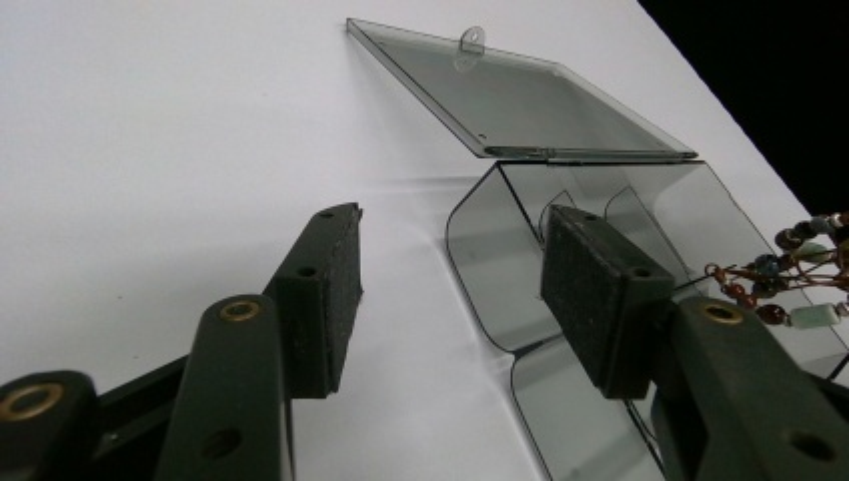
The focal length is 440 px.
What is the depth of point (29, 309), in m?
0.106
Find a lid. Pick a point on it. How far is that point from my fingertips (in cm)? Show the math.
Where the fingertips would meet: pixel (463, 248), depth: about 11.2 cm
Lid: pixel (523, 111), depth: about 22.0 cm
Ahead = object depth - fingertip depth = 22.0 - 11.2 = 10.8 cm
Right of the fingertips: about 4.0 cm
Down from the fingertips: about -6.8 cm
Straight-line distance = sqrt(ahead^2 + right^2 + down^2) = sqrt(10.8^2 + 4.0^2 + (-6.8)^2) = 13.4 cm
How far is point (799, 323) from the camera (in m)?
0.218
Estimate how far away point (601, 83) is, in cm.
36.7
